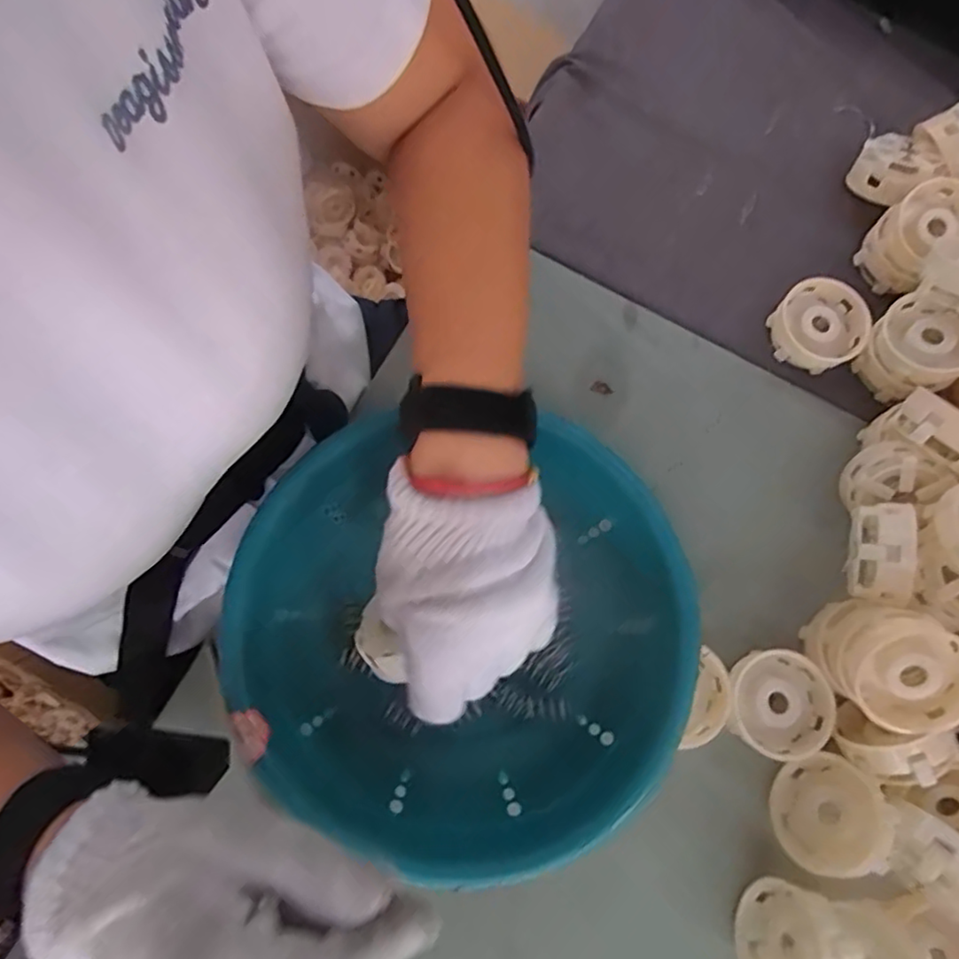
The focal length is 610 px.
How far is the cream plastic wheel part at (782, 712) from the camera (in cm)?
41.0
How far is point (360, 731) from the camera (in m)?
0.349
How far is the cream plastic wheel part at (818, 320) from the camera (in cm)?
47.8
